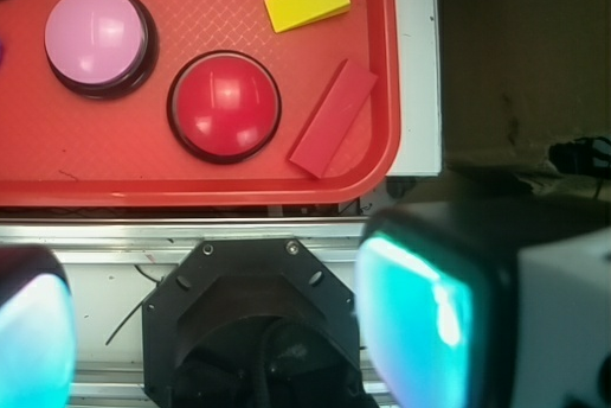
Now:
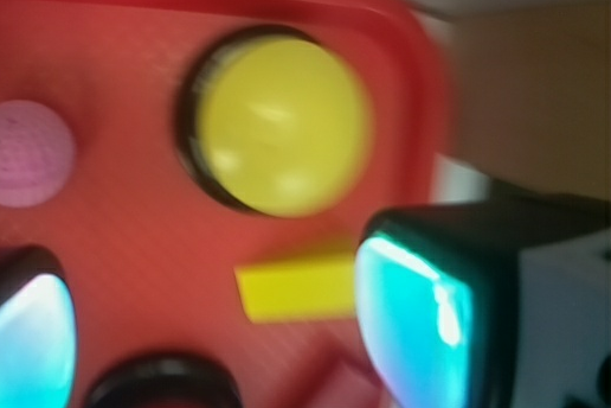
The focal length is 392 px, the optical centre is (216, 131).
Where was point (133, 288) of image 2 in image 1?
[200, 11]
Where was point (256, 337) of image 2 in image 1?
[283, 47]
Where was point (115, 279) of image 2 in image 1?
[189, 5]
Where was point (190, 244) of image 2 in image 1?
out of view
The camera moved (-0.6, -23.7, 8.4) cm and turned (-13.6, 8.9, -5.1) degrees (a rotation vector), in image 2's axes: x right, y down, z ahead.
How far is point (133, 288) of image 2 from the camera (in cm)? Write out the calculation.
Match in image 1: (200, 11)
Lens distortion: small
Corrected for the turn = (200, 11) rotated by (13.6, -8.9, 5.1) degrees = (149, -108)
Shift in y = -108 − 288 = -396 px
Pixels from centre = -108 − 131 = -239 px
Depth = (focal length × move down − pixels from centre × move ahead) ÷ shift = (392 × (-23.7) − (-239) × 8.4) ÷ (-396) = (-9290.4 − (-2007.6)) ÷ (-396) = -7282.8 ÷ (-396) = 18.4 cm
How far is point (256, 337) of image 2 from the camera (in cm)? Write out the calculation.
Match in image 1: (283, 47)
Lens distortion: small
Corrected for the turn = (283, 47) rotated by (13.6, -8.9, 5.1) degrees = (236, -51)
Shift in y = -51 − 337 = -388 px
Pixels from centre = -51 − 131 = -182 px
Depth = (focal length × move down − pixels from centre × move ahead) ÷ shift = (392 × (-23.7) − (-182) × 8.4) ÷ (-388) = (-9290.4 − (-1528.8)) ÷ (-388) = -7761.6 ÷ (-388) = 20.0 cm
